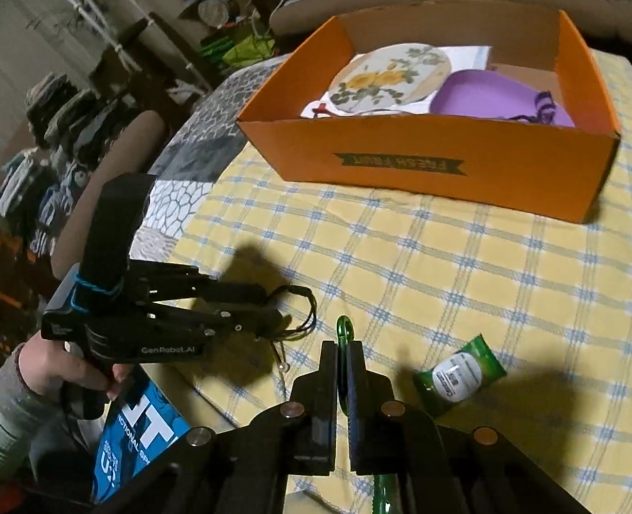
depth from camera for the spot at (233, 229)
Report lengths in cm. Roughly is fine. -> About 33 centimeters
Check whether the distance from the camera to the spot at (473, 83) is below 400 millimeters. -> Yes
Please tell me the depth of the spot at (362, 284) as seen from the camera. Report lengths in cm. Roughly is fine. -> About 23 centimeters
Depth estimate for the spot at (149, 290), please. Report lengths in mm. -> About 208 millimeters
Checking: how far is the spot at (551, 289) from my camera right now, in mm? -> About 157 millimeters
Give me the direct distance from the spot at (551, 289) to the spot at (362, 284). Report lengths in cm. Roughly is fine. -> About 14 centimeters
